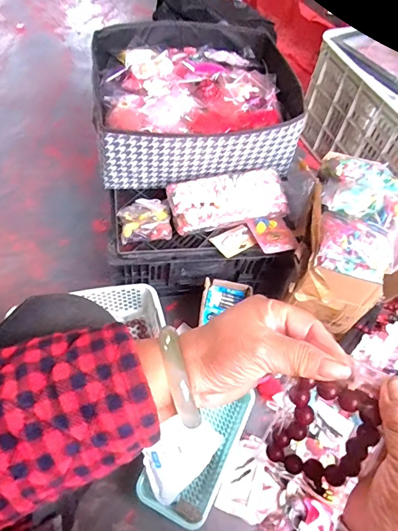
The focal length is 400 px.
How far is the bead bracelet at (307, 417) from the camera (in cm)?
27.9
